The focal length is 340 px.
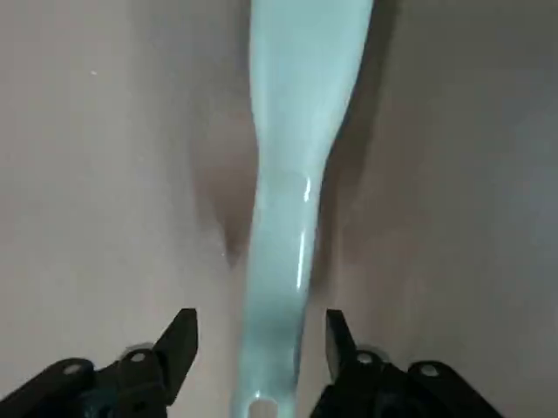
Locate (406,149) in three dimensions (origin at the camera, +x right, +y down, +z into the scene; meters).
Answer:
(0.061, -0.031, 0.163)

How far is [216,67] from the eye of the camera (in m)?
0.154

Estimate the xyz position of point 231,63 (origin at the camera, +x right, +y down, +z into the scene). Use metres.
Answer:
(-0.022, -0.068, 0.153)

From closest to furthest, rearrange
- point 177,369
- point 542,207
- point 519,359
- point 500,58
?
point 177,369, point 500,58, point 542,207, point 519,359

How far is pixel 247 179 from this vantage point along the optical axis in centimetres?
17.1

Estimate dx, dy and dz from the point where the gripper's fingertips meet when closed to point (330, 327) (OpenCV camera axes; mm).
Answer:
(28, -7, -27)

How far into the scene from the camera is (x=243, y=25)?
147 mm

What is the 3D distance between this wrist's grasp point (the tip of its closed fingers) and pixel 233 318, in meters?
0.050

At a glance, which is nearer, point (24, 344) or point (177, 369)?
point (177, 369)

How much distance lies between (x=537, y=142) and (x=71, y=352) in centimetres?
29.0

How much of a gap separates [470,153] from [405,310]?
92mm

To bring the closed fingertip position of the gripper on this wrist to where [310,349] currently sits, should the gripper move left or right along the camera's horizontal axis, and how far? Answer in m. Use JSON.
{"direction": "right", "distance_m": 0.027}

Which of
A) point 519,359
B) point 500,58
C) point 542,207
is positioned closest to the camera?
point 500,58

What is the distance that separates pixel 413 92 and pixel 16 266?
0.238 meters

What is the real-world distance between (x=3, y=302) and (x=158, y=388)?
0.187 meters

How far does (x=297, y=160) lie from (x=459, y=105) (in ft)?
0.279

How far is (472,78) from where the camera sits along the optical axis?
151mm

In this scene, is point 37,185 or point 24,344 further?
point 24,344

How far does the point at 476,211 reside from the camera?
0.171 m

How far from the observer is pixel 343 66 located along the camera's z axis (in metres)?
0.123

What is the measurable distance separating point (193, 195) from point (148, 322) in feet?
0.290

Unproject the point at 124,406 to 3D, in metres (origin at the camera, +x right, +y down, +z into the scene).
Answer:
(-0.035, 0.044, 0.076)

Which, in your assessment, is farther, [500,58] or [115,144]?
[115,144]

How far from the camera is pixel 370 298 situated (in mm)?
191

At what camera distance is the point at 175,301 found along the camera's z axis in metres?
0.198

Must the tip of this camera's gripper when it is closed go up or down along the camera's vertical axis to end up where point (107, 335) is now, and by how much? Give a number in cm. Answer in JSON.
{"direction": "down", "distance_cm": 2.6}

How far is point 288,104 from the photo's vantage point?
12.7 cm
